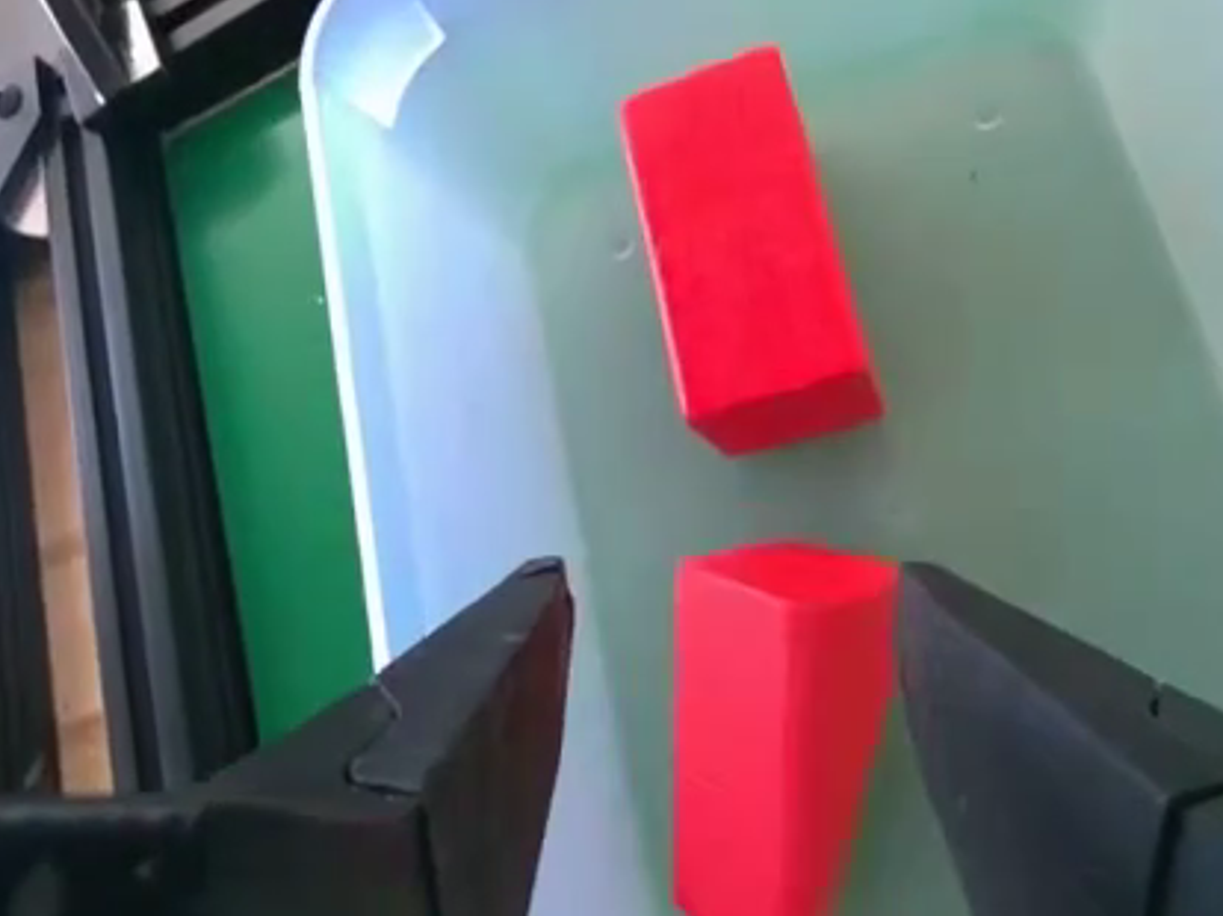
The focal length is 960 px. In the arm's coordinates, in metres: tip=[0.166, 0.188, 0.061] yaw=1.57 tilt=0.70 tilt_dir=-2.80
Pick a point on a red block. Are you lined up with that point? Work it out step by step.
Red block: pixel (784, 707)
Spot straight below the gripper: (779, 630)
Offset right in the image ≈ 0.000 m
Offset up in the image ≈ -0.011 m
Image right, in the arm's axes = (cos(yaw), sin(yaw)) = (cos(1.57), sin(1.57)) = (0.001, 1.000)
Image up, in the arm's axes = (-sin(yaw), cos(yaw)) = (-1.000, 0.001)
Move = offset right × image right + offset up × image up = 0.000 × (0.001, 1.000) + (-0.011) × (-1.000, 0.001) = (0.011, 0.000) m
Target = tip + move = (0.166, 0.188) + (0.011, 0.000) = (0.177, 0.188) m
Distance to move = √(0.011² + 0.000²) = 0.011 m
Lined up (within 0.02 m)? 0.011 < 0.02, so yes
